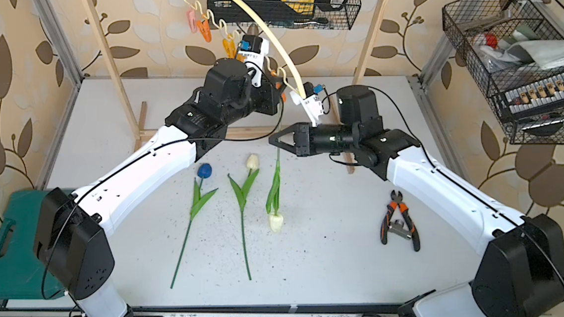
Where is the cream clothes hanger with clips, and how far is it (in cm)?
(278, 70), 71.0 cm
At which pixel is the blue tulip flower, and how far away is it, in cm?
(204, 170), 97.9 cm
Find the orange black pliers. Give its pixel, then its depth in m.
(396, 198), 0.949 m
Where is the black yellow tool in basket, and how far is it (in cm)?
(306, 6), 84.7 cm
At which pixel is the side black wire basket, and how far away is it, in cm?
(530, 58), 66.0 cm
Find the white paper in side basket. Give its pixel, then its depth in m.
(545, 53), 0.651 m
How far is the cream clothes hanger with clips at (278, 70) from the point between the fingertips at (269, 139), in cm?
15.8
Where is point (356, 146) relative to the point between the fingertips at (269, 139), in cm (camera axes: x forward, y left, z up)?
-14.6, -13.5, -0.2
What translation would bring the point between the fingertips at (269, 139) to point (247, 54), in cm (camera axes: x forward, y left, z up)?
-11.3, 5.4, 16.4
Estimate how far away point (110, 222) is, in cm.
45.8
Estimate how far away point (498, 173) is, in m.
0.939
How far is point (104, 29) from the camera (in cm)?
111.5
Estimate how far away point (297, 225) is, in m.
0.913
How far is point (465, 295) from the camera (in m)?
0.521
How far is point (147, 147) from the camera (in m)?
0.531
